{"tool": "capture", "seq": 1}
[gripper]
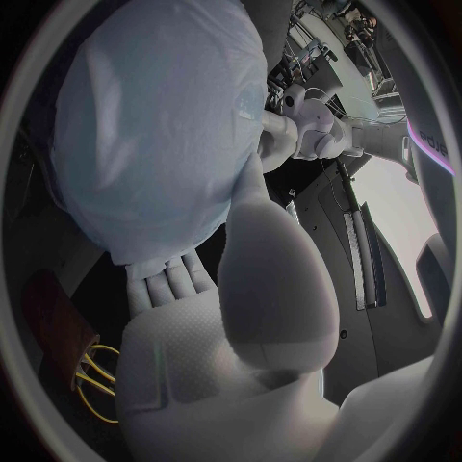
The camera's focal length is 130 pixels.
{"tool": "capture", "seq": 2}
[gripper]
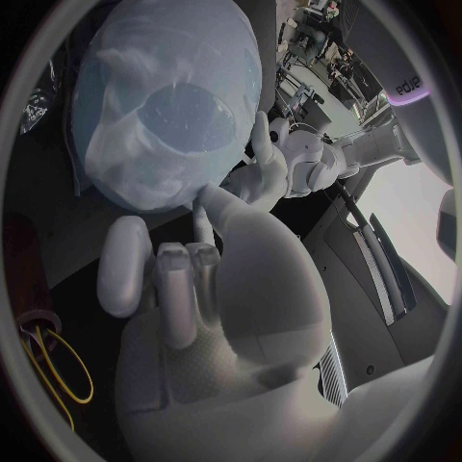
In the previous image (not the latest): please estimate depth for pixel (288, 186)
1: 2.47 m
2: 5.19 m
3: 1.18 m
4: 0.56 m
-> 1: 2.47 m
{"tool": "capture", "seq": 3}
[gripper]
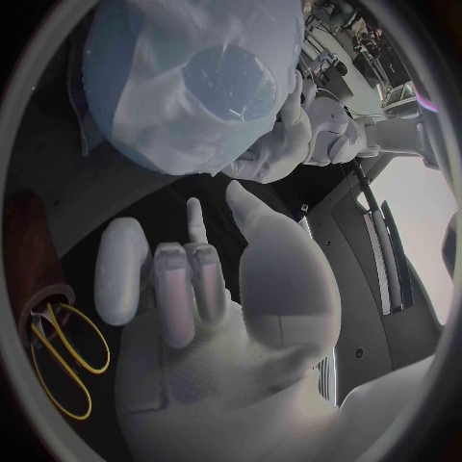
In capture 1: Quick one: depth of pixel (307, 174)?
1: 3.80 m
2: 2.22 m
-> 2: 2.22 m
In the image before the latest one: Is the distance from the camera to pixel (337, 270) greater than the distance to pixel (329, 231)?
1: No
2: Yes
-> 1: No
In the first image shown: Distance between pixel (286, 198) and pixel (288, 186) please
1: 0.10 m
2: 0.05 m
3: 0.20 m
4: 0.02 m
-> 3: 0.20 m
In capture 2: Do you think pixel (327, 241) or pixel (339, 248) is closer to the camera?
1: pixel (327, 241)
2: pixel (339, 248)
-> 2: pixel (339, 248)
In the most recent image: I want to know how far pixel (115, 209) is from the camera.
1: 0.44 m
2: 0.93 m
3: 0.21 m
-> 3: 0.21 m
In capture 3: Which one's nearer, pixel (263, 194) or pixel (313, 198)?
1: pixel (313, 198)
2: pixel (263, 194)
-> 2: pixel (263, 194)
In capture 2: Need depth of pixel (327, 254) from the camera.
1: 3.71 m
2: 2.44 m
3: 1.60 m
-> 3: 1.60 m
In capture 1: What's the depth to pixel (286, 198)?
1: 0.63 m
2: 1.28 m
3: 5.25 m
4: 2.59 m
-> 4: 2.59 m
